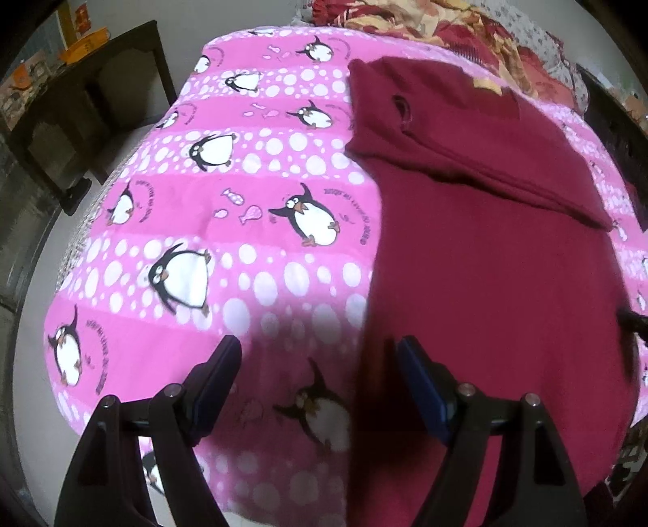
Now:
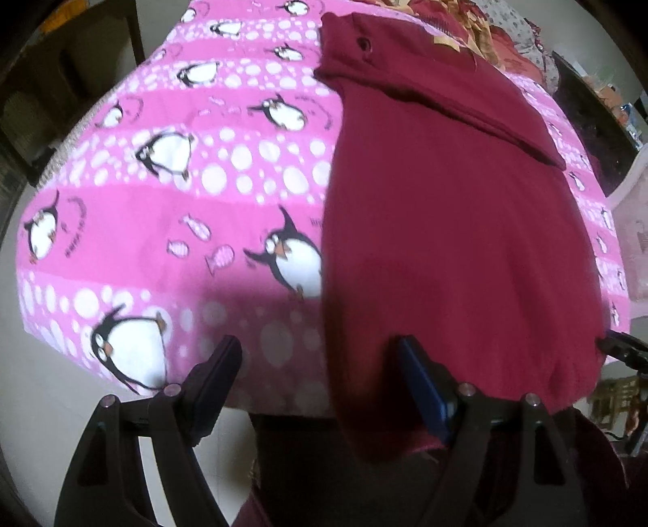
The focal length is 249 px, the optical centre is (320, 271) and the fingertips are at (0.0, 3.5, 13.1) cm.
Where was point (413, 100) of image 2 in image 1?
[460, 181]
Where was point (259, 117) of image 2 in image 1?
[283, 225]
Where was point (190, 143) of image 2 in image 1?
[206, 264]
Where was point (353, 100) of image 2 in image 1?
[392, 191]
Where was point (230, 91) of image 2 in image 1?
[249, 181]
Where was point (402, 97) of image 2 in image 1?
[447, 179]
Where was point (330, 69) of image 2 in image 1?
[364, 149]
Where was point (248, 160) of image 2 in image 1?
[273, 293]
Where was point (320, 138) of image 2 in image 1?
[355, 258]
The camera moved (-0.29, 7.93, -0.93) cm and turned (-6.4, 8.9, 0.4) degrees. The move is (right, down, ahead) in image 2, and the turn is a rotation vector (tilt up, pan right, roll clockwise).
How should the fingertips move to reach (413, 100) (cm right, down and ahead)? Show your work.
In image 1: (460, 181)
Lens distortion: too large to triangulate
Estimated depth ~ 20.6 cm
Right of the camera ~ 9.9 cm
Down from the camera ~ -18.3 cm
From the fingertips = (right, down, depth) - fingertips = (9.9, -18.3, 20.6) - (0.0, 3.5, 13.1) = (9.9, -21.8, 7.5) cm
Is that point where the fingertips would close? no
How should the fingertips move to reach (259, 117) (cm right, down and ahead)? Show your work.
In image 1: (283, 225)
Lens distortion: too large to triangulate
Estimated depth ~ 18.1 cm
Right of the camera ~ -5.3 cm
Down from the camera ~ -13.3 cm
From the fingertips = (right, down, depth) - fingertips = (-5.3, -13.3, 18.1) - (0.0, 3.5, 13.1) = (-5.3, -16.8, 5.0) cm
Is that point where the fingertips would close? no
